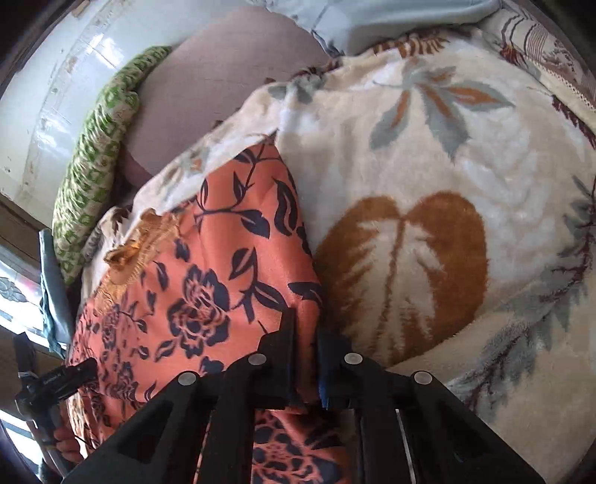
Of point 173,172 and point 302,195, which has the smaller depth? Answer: point 302,195
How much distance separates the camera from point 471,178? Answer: about 4.4 in
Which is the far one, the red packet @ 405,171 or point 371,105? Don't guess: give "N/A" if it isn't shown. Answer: N/A
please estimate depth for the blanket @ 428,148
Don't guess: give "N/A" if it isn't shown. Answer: about 5.2 in
